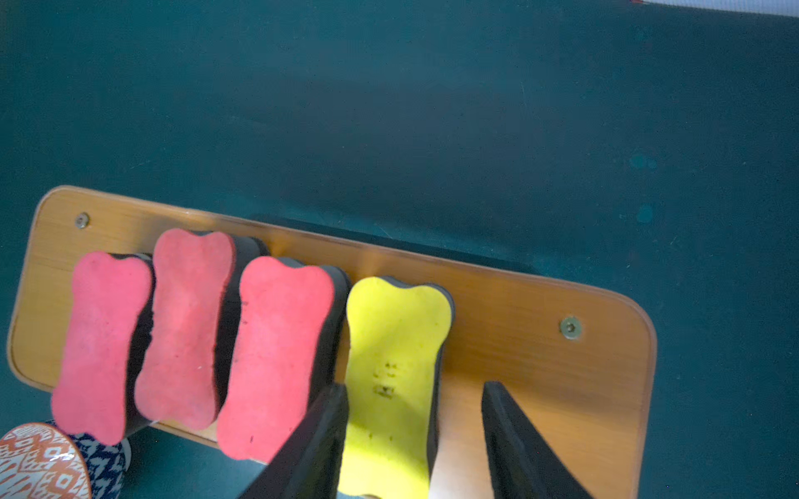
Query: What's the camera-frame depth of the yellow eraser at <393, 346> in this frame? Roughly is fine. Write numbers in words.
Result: four inches
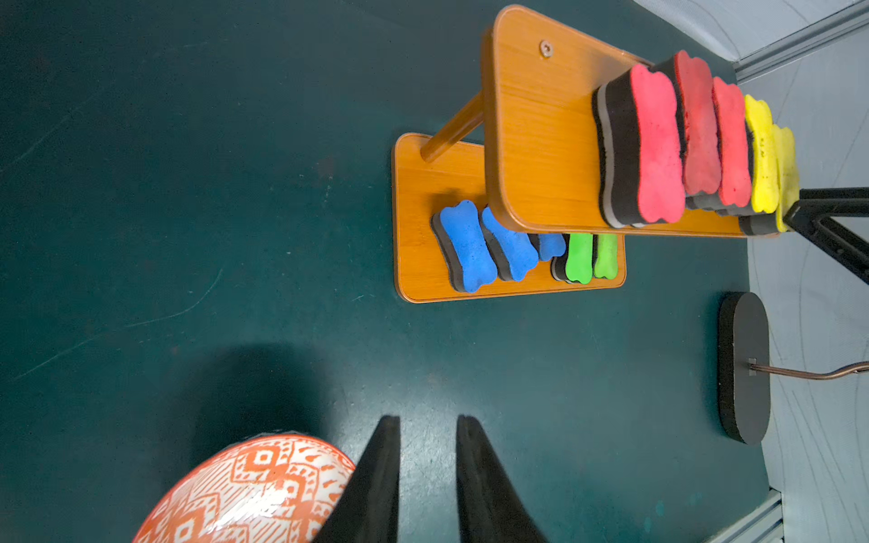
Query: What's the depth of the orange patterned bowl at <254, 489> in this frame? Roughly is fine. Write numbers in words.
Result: eight inches
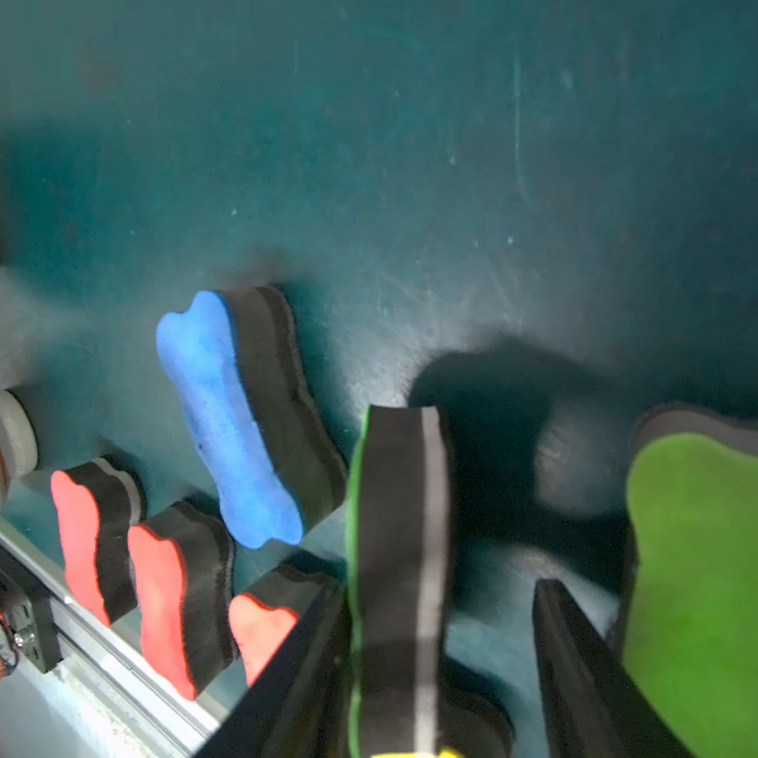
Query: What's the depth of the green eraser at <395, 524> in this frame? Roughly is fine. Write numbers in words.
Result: three inches
